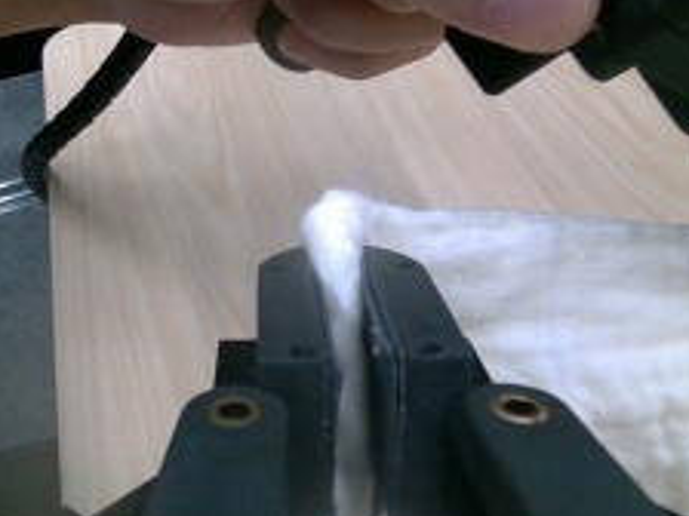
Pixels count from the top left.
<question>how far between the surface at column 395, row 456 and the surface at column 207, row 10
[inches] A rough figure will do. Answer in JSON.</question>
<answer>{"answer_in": 5}</answer>
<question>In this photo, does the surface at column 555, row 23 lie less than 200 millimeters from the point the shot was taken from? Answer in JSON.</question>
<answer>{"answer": true}</answer>
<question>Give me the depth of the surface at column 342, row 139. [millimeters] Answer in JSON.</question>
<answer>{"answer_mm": 290}</answer>
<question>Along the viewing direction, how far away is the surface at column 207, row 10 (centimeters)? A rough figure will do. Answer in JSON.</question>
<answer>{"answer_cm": 16}</answer>
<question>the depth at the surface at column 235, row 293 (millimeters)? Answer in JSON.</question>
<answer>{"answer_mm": 239}</answer>
